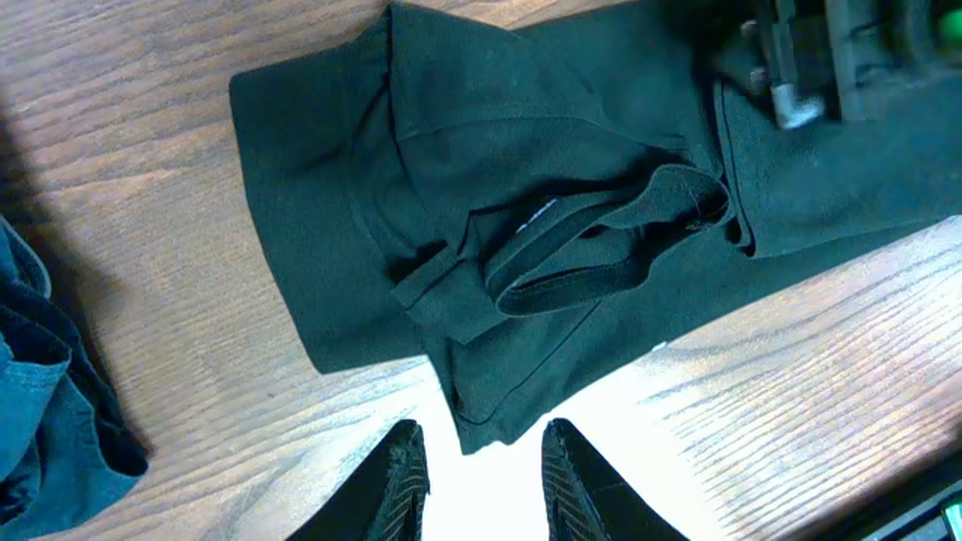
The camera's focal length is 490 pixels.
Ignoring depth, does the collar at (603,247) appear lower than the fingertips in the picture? No.
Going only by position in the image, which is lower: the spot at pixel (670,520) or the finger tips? The spot at pixel (670,520).
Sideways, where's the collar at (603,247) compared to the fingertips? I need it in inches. Right by 3 inches.
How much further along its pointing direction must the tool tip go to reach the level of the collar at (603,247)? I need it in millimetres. 190 millimetres.
